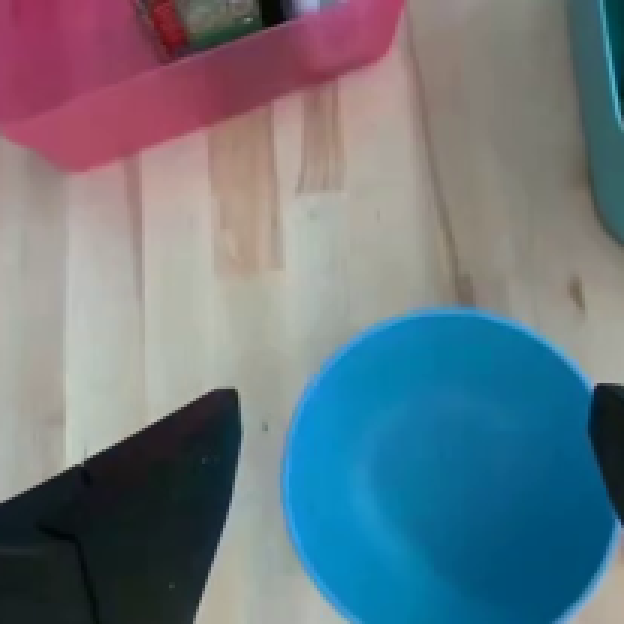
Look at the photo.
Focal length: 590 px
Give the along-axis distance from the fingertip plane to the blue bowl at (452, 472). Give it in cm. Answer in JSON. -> {"estimate_cm": 17.2}
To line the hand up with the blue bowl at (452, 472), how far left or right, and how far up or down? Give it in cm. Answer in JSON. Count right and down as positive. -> {"right_cm": 3.1, "down_cm": 13.2}
